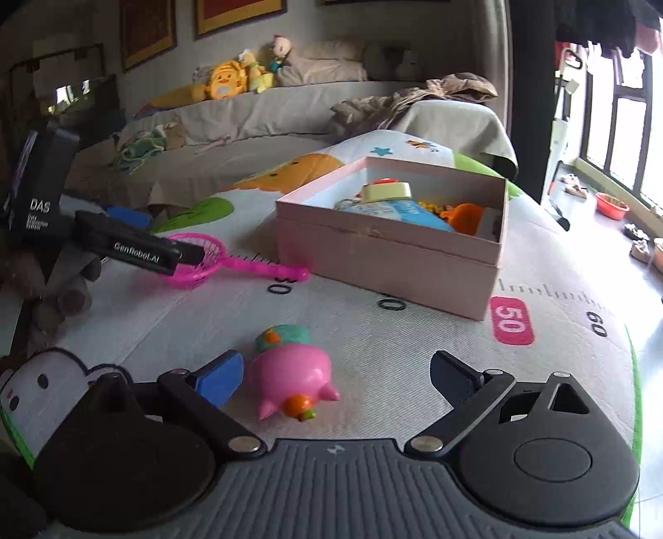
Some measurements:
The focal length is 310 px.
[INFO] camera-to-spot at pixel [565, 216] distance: 169.1 cm
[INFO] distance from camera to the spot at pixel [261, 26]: 136.8 cm
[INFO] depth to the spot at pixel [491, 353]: 19.9 cm
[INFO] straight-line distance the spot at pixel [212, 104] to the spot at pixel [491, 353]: 193.4 cm
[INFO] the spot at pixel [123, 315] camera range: 25.1 cm
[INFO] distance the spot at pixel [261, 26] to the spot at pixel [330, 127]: 102.3 cm
